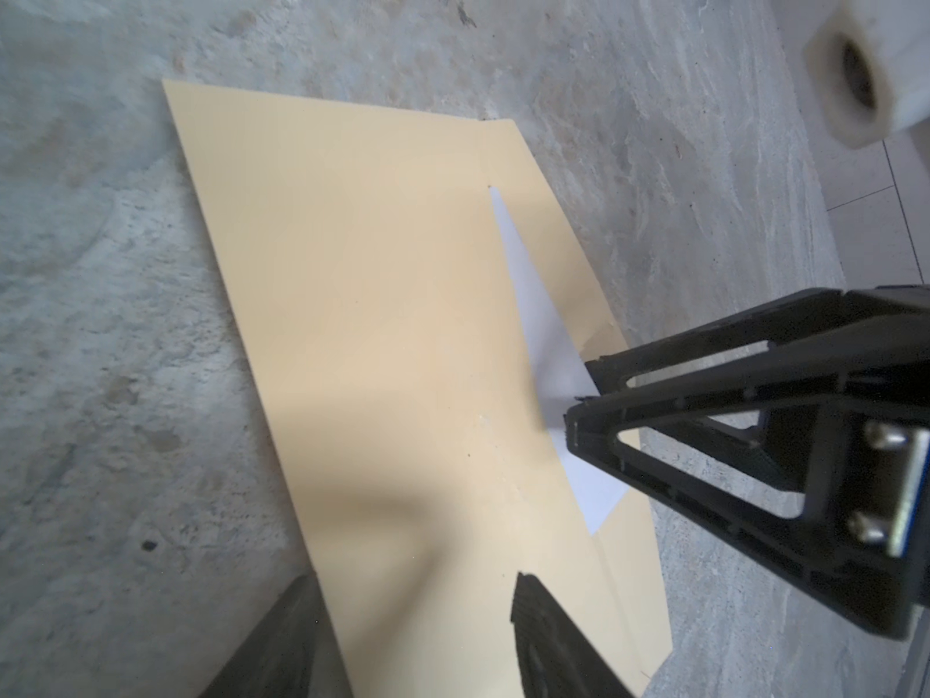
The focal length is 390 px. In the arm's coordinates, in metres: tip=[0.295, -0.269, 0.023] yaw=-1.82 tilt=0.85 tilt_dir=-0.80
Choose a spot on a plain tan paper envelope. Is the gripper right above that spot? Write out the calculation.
Plain tan paper envelope: pixel (344, 199)
Where the gripper would land: (383, 581)
Gap right in the image ≈ -0.016 m
Gap up in the image ≈ 0.104 m
Image right, in the arm's axes = (cos(yaw), sin(yaw)) = (cos(-1.82), sin(-1.82)) = (-0.247, -0.969)
Image up, in the arm's axes = (-sin(yaw), cos(yaw)) = (0.969, -0.247)
Move = gap right × image right + gap up × image up = -0.016 × (-0.247, -0.969) + 0.104 × (0.969, -0.247) = (0.105, -0.010) m
Goal = tip + move = (0.295, -0.269) + (0.105, -0.010) = (0.400, -0.279) m
Length of the move = √(0.105² + (-0.010)²) = 0.105 m
Lined up (within 0.02 m)? 0.105 ≥ 0.02, so no
